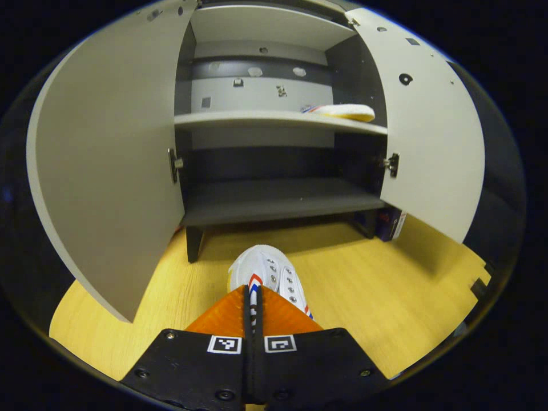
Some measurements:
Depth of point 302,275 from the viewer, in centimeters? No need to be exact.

Roughly 35 cm

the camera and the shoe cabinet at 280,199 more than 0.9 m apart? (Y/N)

N

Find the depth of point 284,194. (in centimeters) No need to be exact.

Roughly 45 cm

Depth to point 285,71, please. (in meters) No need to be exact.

Roughly 0.45 m

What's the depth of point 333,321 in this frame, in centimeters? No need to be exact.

Roughly 24 cm

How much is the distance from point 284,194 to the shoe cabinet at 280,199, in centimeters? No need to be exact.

Roughly 4 cm

